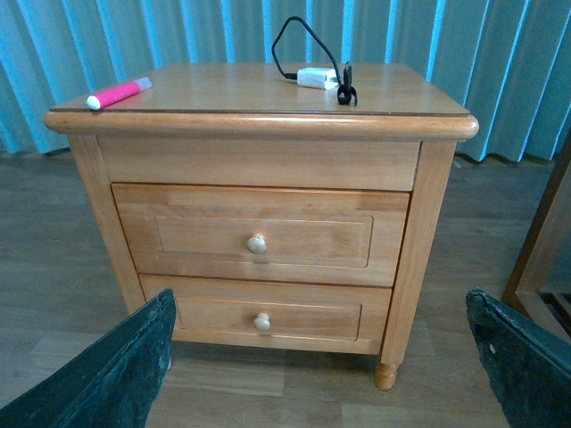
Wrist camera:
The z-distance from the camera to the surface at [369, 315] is 0.52 m.
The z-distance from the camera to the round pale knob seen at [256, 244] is 0.45 m.
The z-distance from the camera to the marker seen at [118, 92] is 0.43 m.
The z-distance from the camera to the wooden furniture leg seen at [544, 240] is 0.66 m.
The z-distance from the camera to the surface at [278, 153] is 0.40 m.
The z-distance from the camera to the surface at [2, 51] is 1.37 m.
